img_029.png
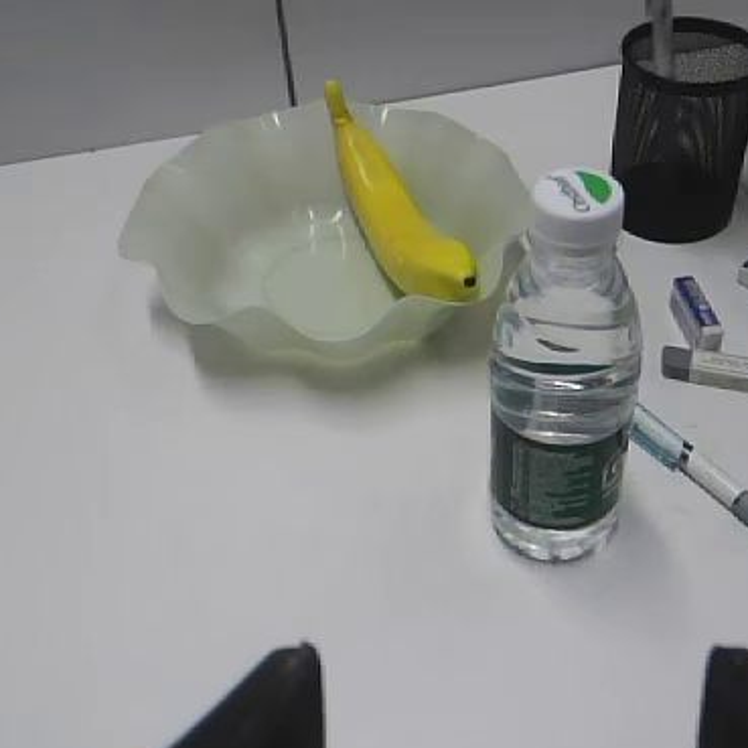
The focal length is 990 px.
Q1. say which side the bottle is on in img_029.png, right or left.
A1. Right

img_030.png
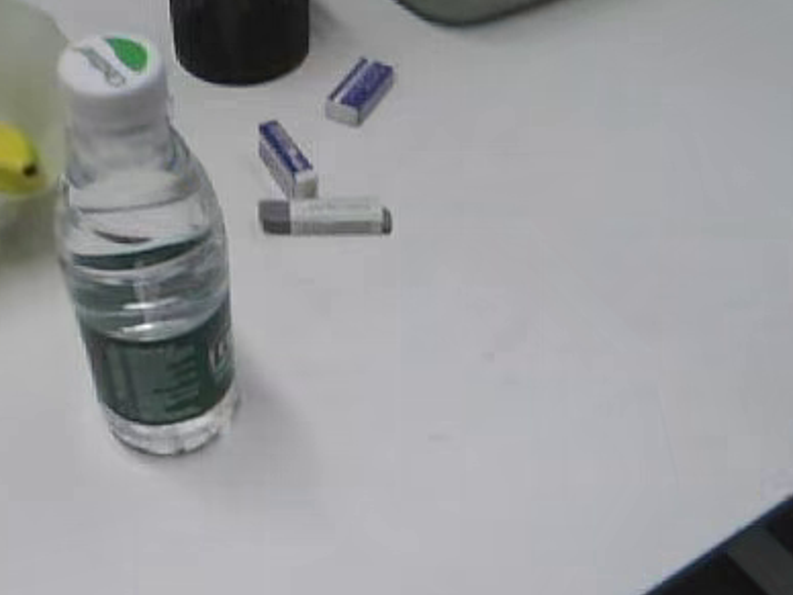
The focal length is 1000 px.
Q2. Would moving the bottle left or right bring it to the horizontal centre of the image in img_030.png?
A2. Right

